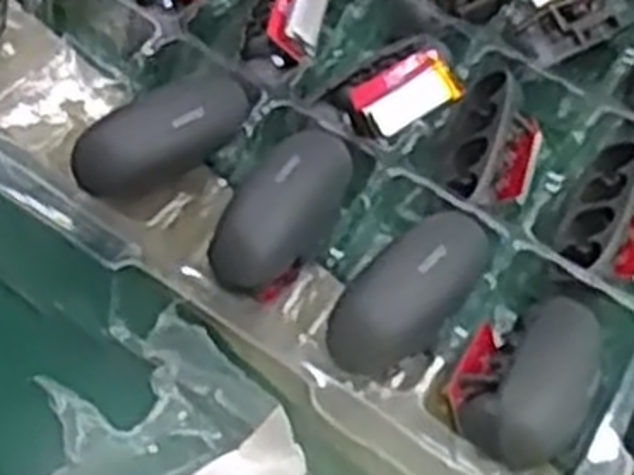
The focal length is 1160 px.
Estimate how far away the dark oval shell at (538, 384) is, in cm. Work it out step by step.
Edges: (596, 315), (491, 458)
True span ≈ 4.8 cm
Span in pixels = √((596 − 491)² + (458 − 315)²) = 177 px
Distance = focal length × true span ÷ span in pixels = 1160 × 4.8 ÷ 177 = 31.5 cm
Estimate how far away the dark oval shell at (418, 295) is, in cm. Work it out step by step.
Edges: (466, 214), (346, 373)
True span ≈ 5.6 cm
Span in pixels = √((466 − 346)² + (373 − 214)²) = 199 px
Distance = focal length × true span ÷ span in pixels = 1160 × 5.6 ÷ 199 = 32.6 cm
